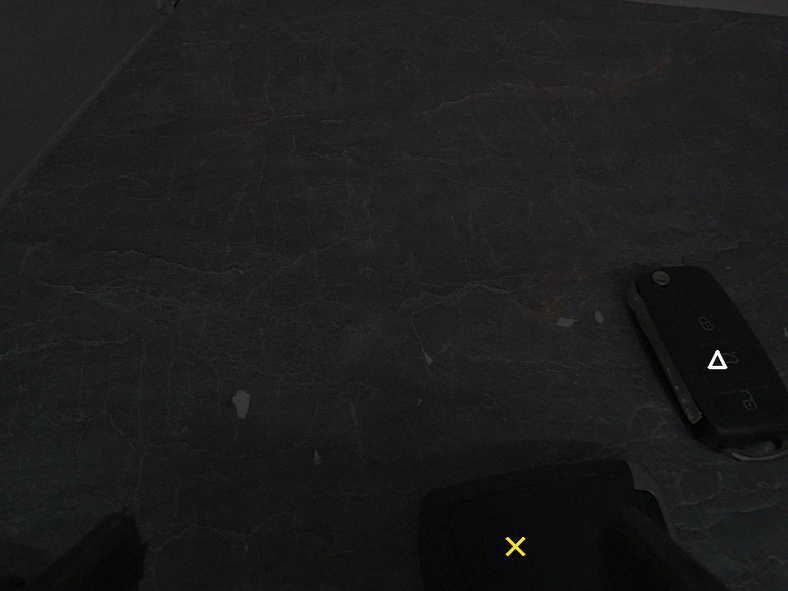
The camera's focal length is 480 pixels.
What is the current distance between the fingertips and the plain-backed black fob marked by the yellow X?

6.0 cm

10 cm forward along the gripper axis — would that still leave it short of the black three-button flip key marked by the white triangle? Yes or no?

no

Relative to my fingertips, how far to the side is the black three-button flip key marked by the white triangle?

12.1 cm to the right

